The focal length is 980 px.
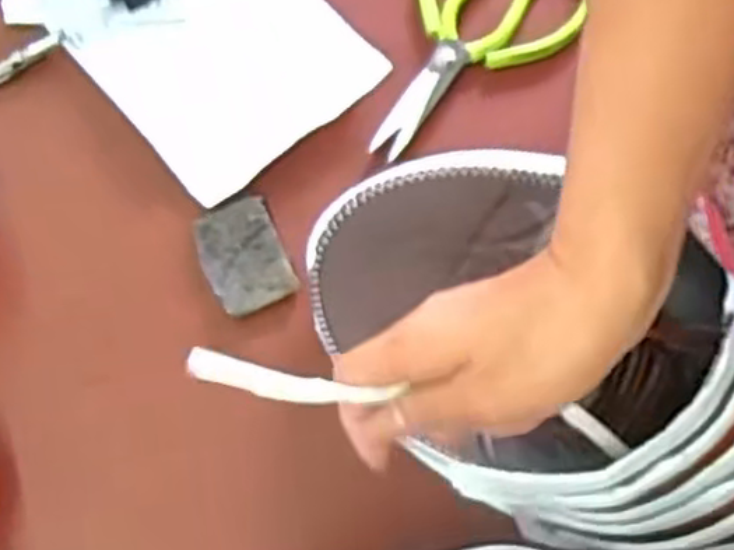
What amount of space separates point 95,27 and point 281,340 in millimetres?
245

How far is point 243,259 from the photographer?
1.953 feet

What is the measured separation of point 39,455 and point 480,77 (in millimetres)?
360

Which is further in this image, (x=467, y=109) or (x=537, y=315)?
(x=467, y=109)

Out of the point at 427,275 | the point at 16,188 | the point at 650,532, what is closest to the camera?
the point at 650,532

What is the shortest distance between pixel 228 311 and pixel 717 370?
0.894 ft

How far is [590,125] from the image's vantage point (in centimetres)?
39.2

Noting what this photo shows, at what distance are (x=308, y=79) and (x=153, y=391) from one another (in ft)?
0.719

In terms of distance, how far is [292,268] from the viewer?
0.596 m

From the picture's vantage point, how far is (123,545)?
53.3 centimetres

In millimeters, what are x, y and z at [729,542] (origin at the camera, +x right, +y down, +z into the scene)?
(174, 129, 487)

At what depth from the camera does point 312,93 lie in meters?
0.619

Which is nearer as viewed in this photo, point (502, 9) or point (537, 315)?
point (537, 315)

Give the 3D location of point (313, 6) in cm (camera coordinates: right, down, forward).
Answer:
(-3.6, -17.7, 64.6)

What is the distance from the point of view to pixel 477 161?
1.893 feet

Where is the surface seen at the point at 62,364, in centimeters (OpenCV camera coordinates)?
(-18.4, 5.4, 57.8)

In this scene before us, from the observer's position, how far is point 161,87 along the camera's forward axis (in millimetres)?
626

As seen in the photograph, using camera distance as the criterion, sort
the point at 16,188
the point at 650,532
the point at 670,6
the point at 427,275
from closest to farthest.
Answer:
the point at 670,6
the point at 650,532
the point at 427,275
the point at 16,188

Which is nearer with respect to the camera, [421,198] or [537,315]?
[537,315]

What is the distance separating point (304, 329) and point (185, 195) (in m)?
0.113

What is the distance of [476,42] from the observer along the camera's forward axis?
2.089 feet

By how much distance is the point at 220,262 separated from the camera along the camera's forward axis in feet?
1.947

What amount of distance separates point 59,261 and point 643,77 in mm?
375
